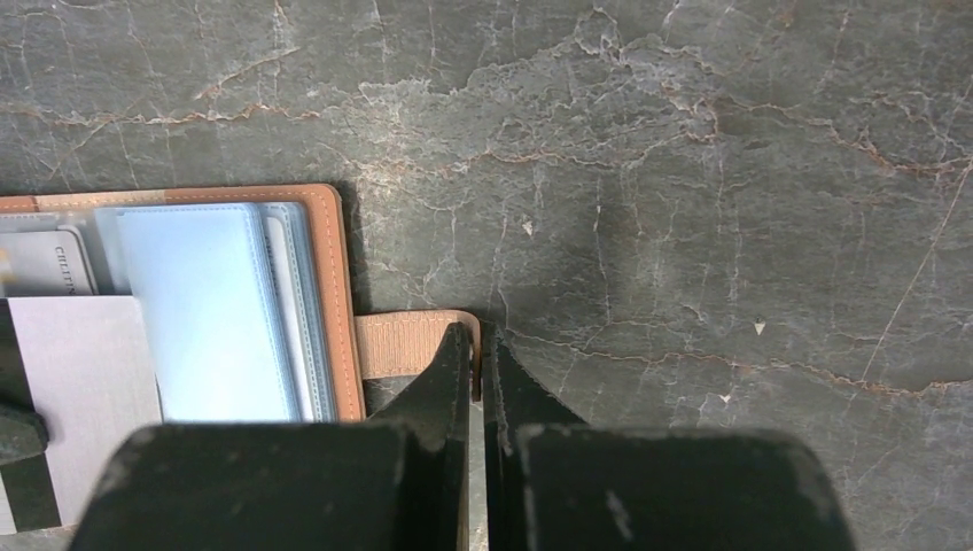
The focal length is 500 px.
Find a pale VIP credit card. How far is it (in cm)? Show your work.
Location: (41, 255)
Opposite edges: (46, 231), (47, 295)
Size in the image = sqrt((47 - 46)**2 + (295 - 231)**2) = 64 px
Real size ~ 2.1 cm
Depth = focal length * real size / size in the image = 500 * 2.1 / 64 = 16.4 cm
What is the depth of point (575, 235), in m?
0.14
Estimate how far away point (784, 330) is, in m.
0.14
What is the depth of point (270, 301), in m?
0.14
